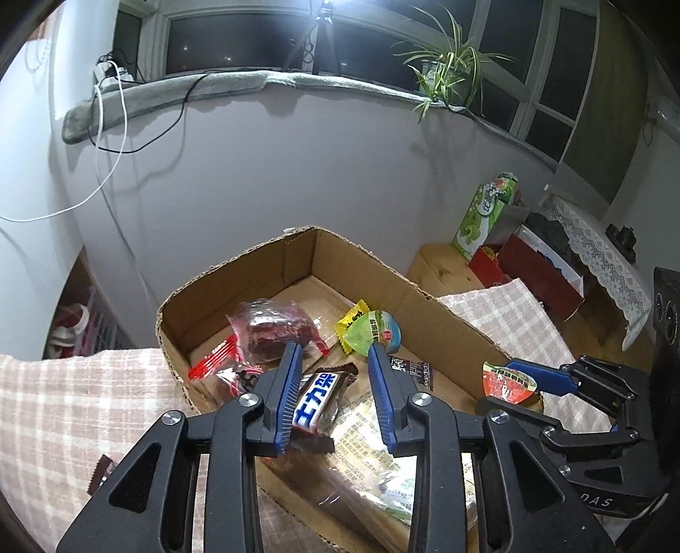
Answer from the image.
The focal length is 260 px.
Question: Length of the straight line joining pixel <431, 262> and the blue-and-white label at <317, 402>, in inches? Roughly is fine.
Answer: Approx. 28 in.

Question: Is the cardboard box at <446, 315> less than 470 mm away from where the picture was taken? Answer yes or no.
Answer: Yes.

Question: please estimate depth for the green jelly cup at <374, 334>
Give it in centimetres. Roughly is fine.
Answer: Approx. 21 cm.

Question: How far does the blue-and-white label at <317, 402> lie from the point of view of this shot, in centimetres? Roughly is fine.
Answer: Approx. 14 cm.

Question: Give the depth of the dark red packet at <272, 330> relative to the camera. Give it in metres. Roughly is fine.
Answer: Approx. 0.18 m.

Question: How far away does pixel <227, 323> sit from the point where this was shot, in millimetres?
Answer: Approx. 210 mm.

